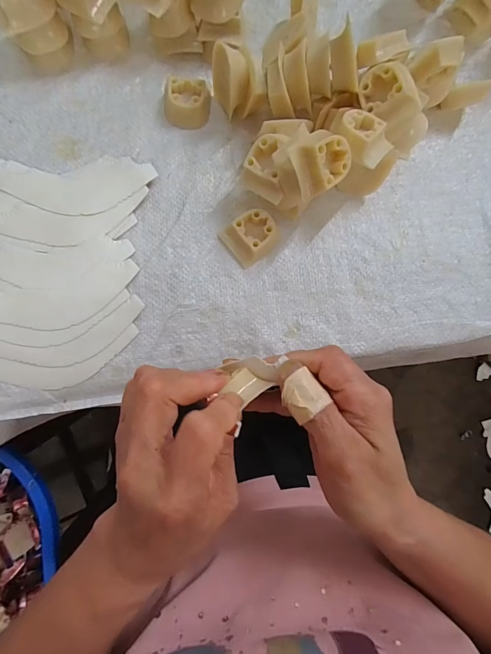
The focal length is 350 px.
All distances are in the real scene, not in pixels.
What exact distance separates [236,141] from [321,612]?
13.90 inches

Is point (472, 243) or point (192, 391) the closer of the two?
point (192, 391)

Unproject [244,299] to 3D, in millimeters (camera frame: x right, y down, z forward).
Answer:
(-1, -23, 290)

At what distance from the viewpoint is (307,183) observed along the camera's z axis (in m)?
0.246

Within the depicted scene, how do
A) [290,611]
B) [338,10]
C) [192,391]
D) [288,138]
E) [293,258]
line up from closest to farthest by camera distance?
[192,391] → [290,611] → [288,138] → [293,258] → [338,10]

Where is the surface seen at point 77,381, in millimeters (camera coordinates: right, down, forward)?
(-128, 41, 267)

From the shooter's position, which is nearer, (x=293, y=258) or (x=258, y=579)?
(x=258, y=579)

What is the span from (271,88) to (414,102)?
0.349 feet

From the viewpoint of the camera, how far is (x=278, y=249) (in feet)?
0.982

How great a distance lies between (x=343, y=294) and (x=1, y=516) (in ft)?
1.489

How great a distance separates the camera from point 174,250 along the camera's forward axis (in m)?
0.289

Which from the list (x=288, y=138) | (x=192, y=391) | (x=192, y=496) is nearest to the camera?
(x=192, y=496)

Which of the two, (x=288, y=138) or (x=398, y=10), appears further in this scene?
(x=398, y=10)

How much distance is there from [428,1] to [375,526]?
0.462 metres

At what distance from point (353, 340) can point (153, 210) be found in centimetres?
19.9

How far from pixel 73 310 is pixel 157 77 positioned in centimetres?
21.6

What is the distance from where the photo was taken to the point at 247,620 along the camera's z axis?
0.209 metres

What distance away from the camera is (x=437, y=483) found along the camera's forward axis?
3.430 ft

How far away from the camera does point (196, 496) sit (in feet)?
0.511

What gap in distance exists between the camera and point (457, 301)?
30.9 centimetres

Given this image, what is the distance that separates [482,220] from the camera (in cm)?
31.8

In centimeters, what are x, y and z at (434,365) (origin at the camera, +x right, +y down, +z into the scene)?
(54.8, 11.2, 102.1)

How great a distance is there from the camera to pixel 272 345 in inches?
11.35
